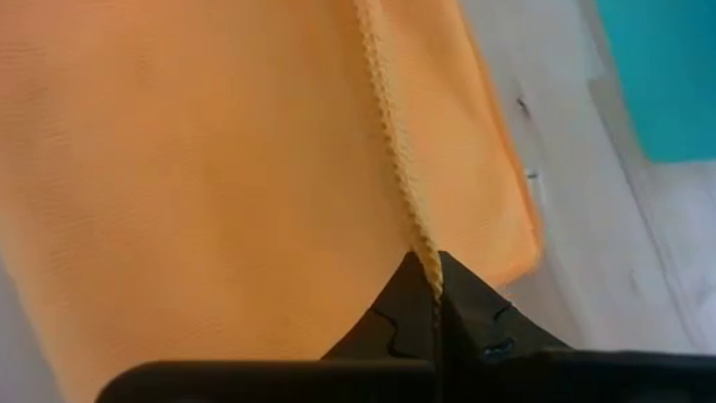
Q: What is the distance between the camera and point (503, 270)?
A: 19.9 centimetres, roughly.
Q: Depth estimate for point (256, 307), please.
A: 15.7 centimetres, roughly.
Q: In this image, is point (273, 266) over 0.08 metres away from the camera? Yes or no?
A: yes
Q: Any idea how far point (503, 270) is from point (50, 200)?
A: Close to 17.5 centimetres.
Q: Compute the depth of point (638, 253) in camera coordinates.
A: Somewhere near 24.1 centimetres.
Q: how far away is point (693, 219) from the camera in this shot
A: I'd say 26.3 centimetres.
